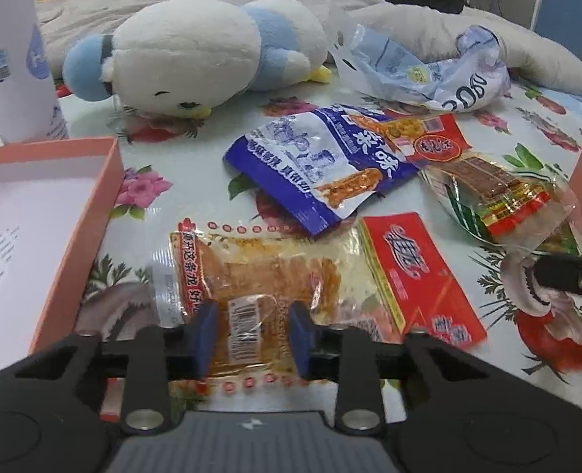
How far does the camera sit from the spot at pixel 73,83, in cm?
25.7 centimetres

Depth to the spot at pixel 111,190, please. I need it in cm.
21.7 centimetres

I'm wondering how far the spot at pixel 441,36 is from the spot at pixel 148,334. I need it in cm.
58.9 centimetres

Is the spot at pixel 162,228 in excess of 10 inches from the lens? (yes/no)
no

